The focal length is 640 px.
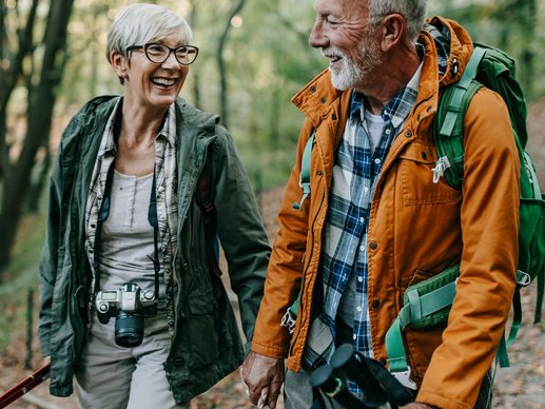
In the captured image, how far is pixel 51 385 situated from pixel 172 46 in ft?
5.17

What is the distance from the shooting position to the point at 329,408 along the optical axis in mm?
2380

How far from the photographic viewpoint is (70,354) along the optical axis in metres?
2.72

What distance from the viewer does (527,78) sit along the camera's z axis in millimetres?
19223

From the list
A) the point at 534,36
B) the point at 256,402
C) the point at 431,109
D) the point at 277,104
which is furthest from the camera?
the point at 277,104

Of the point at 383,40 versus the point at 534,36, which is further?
the point at 534,36

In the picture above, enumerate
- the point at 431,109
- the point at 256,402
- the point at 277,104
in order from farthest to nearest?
the point at 277,104 > the point at 256,402 > the point at 431,109

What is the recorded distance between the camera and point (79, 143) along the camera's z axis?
2846 millimetres

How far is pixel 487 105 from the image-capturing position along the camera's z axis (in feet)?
6.29

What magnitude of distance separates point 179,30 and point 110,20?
590 inches

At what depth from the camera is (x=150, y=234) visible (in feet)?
8.96

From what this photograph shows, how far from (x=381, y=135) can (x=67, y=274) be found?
1.46 meters

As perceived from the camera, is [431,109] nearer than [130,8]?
Yes

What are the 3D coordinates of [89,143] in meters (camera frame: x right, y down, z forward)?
(-0.82, -0.27, 2.83)

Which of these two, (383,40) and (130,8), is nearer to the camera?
(383,40)

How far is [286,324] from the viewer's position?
2431 millimetres

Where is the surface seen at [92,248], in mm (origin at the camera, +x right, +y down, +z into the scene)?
(-778, 189, 2739)

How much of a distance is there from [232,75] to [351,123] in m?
23.0

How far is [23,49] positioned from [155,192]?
8.89m

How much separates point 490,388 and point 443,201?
71 cm

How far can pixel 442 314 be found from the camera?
201 cm

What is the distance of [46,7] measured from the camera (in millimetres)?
14647

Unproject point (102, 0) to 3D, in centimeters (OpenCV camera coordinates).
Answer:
(-413, -496, 1547)
